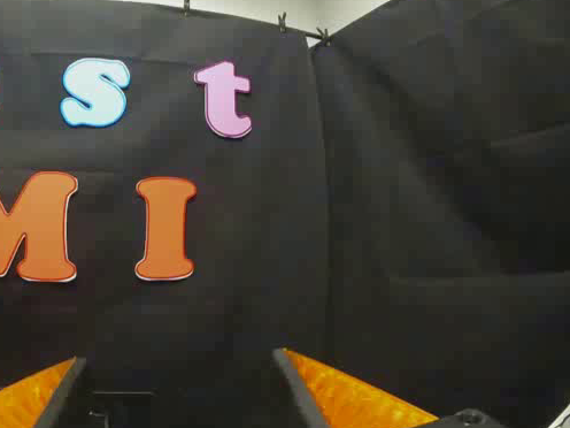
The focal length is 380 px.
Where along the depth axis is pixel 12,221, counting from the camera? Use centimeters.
Roughly 73.8 cm from the viewpoint.
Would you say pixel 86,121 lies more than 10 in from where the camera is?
Yes
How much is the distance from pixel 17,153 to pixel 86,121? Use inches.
Around 8.5 in.
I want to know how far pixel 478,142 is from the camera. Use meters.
The camera is 0.865 m from pixel 478,142.
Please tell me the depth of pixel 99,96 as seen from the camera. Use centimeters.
I'd estimate 91.5 cm.
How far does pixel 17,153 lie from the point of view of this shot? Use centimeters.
77.3 cm.
